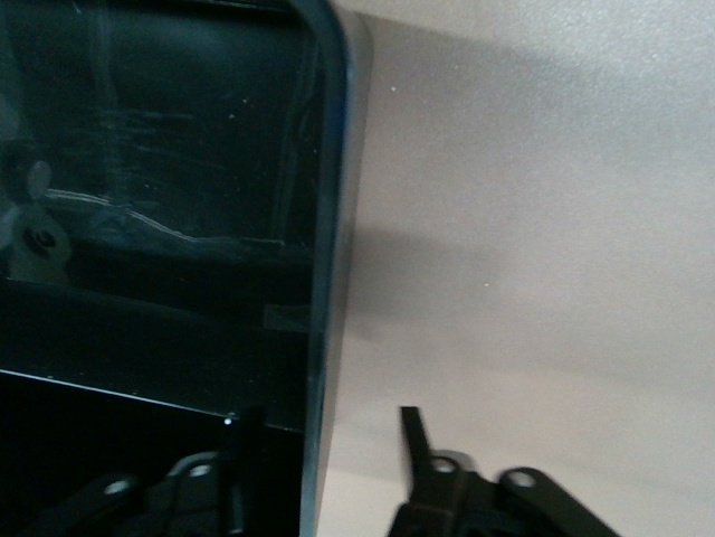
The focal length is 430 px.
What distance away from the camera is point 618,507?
0.831 feet

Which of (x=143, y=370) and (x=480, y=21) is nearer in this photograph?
(x=480, y=21)

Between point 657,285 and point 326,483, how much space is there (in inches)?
8.94

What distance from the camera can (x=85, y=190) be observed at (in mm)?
191

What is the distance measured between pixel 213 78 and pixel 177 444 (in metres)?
0.197

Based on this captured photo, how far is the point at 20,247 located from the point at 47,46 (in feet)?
0.341

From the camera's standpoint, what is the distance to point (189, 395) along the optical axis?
24.7 centimetres

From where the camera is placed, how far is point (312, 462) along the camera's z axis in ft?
0.413

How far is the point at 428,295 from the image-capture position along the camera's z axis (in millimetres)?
196

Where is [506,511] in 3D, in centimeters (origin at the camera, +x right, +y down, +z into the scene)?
(3.5, 5.7, 10.2)

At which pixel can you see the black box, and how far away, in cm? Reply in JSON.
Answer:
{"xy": [325, 224], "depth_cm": 10.7}

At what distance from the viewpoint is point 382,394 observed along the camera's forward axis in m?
0.234

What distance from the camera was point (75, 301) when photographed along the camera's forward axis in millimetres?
229

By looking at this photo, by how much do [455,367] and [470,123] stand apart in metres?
0.118

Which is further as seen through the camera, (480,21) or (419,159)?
(419,159)

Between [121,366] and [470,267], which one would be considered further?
[121,366]

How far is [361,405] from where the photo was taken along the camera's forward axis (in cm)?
24.1

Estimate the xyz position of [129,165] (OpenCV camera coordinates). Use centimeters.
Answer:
(-9.7, -4.4, 18.1)
